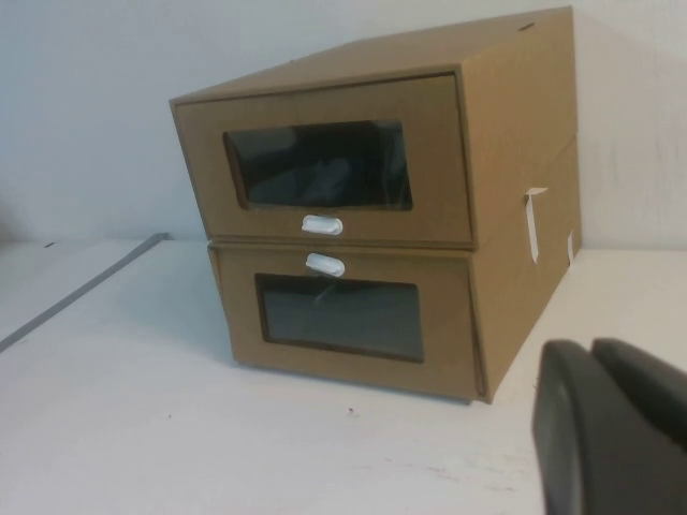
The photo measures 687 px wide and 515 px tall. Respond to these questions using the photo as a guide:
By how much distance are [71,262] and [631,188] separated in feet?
3.132

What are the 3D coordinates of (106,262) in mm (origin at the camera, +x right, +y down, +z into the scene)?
(-409, -5, 1169)

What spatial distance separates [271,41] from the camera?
0.890 m

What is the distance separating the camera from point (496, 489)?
1.536ft

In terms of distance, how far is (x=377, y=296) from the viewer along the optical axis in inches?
22.74

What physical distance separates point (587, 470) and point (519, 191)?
534 millimetres

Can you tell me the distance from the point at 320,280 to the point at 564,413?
50.9 cm

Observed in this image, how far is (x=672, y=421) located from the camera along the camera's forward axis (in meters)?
0.090

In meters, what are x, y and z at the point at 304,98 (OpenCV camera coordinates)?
(-0.025, -0.136, 0.529)

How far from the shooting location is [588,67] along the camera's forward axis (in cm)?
71.9

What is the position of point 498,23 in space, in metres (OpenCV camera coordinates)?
(0.167, -0.248, 0.669)

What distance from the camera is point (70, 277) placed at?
1.131 metres

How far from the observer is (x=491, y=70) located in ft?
1.649

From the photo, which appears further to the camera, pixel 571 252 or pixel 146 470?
pixel 571 252

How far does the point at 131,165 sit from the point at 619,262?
0.811m

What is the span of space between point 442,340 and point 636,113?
0.371 meters

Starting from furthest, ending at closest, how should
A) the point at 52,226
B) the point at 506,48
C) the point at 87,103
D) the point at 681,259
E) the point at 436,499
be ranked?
the point at 52,226
the point at 87,103
the point at 681,259
the point at 506,48
the point at 436,499

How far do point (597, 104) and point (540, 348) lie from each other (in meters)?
0.295

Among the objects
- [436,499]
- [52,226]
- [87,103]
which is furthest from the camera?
[52,226]

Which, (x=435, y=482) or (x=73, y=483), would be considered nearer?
(x=435, y=482)

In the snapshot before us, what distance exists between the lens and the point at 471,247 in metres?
0.508

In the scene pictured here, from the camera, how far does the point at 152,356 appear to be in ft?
2.570

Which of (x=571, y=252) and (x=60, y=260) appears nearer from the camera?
(x=571, y=252)
